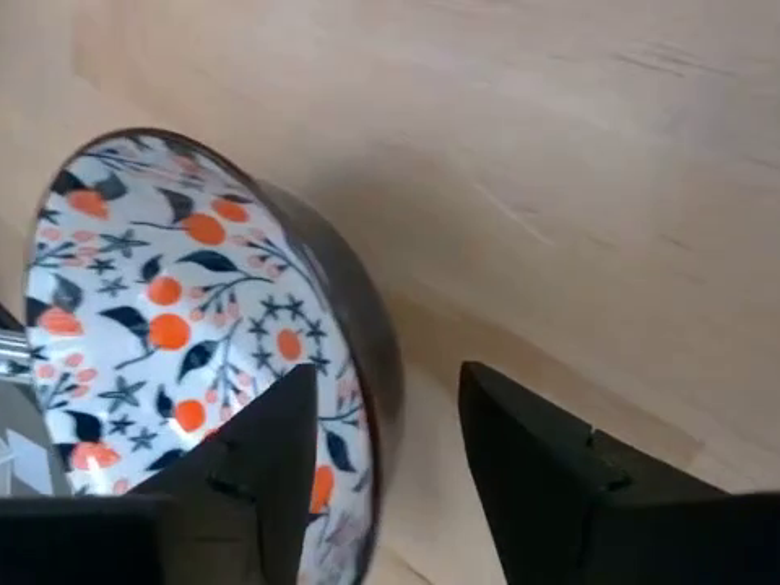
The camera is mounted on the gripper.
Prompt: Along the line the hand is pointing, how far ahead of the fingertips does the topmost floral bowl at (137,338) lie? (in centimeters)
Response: Roughly 5 cm ahead of the tips.

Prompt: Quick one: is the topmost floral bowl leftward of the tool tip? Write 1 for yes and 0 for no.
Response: 1

